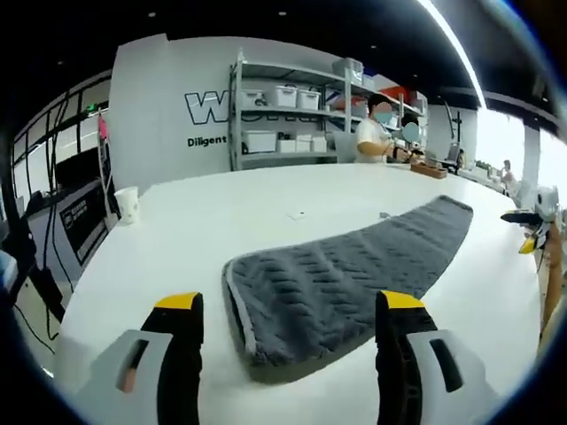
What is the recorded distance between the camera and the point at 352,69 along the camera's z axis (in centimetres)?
208.7

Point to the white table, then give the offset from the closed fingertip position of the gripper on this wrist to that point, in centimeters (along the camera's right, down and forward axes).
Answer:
(213, 212), offset (-17.4, -4.8, 30.2)

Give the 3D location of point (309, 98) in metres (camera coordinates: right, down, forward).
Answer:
(0.269, -1.378, 1.977)

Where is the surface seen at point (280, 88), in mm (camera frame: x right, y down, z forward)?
(-78, -1352, 1745)

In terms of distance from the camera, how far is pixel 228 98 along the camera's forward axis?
2.106 m

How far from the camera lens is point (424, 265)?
0.718 ft

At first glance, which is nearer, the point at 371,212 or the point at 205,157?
the point at 371,212

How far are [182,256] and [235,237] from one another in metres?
0.100

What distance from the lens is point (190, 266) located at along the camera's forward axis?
245 millimetres

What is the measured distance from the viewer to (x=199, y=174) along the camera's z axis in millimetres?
2316

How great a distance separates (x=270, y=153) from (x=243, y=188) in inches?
66.25

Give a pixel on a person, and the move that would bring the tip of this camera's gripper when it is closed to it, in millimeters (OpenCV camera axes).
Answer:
[372, 142], offset (710, -625, 1252)

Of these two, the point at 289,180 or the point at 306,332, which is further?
the point at 289,180

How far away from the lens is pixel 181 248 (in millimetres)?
285

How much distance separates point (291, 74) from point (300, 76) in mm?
153

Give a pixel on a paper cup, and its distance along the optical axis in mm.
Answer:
(128, 204), 337 mm

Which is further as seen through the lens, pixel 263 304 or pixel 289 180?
pixel 289 180

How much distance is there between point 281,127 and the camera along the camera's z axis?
258.9 centimetres

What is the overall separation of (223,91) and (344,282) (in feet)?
8.754

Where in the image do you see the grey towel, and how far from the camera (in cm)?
(354, 274), 21.6 cm

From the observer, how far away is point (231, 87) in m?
2.036
